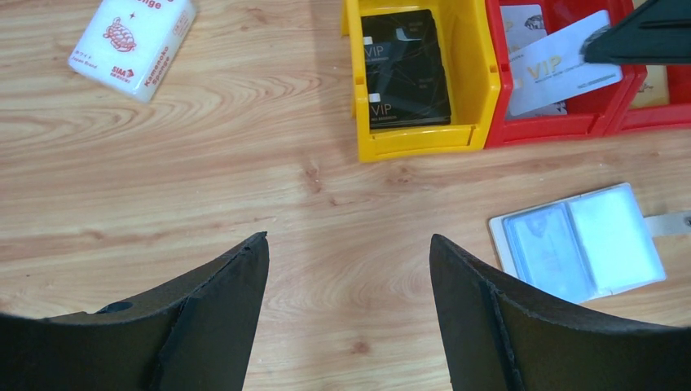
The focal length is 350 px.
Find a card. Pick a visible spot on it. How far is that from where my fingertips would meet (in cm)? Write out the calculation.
Where the fingertips would meet: pixel (348, 240), depth ≈ 14.9 cm
Card: pixel (552, 73), depth ≈ 30.8 cm
Forward = object depth - fingertip depth = 30.8 - 14.9 = 15.9 cm
Right of the fingertips ≈ 17.9 cm
Down from the fingertips ≈ -12.8 cm
Total distance = √(forward² + right² + down²) = √(15.9² + 17.9² + (-12.8)²) = 27.1 cm
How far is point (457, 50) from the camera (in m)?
0.34
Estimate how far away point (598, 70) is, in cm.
28.6
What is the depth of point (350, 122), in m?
0.36
